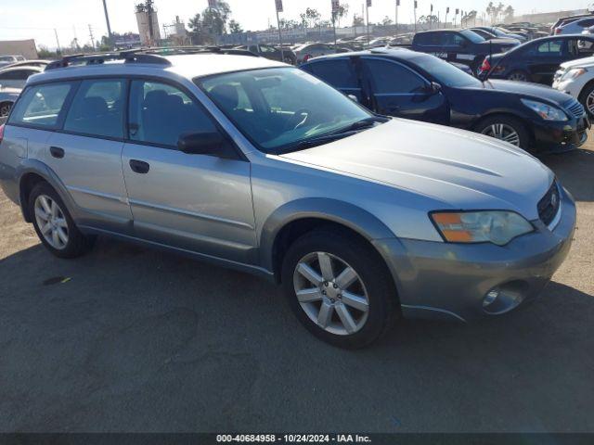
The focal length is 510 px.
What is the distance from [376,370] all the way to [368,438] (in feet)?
1.71

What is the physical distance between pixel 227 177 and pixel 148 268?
1.68 meters

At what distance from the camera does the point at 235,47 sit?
525 cm

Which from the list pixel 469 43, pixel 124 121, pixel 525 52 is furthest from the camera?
pixel 469 43

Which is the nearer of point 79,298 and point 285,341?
point 285,341

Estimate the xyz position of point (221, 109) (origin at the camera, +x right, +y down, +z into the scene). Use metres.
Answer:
(-0.50, -0.74, 3.33)

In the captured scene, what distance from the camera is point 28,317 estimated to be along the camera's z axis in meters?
3.76

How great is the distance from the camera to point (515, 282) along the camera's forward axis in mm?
2607

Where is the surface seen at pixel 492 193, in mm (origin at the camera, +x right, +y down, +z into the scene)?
(1048, -157, 2719)

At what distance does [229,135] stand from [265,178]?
412mm

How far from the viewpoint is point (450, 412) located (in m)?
2.51

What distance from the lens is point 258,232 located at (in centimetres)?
318

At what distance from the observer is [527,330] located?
3.11m

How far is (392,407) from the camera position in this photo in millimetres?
2580

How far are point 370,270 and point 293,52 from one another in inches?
1057

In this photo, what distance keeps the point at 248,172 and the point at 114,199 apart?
138cm

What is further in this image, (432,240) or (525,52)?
(525,52)

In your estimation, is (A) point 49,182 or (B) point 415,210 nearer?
(B) point 415,210

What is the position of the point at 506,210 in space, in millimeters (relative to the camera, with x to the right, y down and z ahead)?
(1091, -60, 2643)

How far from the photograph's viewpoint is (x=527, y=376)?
8.92 feet

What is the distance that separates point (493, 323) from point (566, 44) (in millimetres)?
10803

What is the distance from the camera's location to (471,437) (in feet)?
7.71

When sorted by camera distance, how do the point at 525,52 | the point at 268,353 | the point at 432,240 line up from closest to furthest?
1. the point at 432,240
2. the point at 268,353
3. the point at 525,52
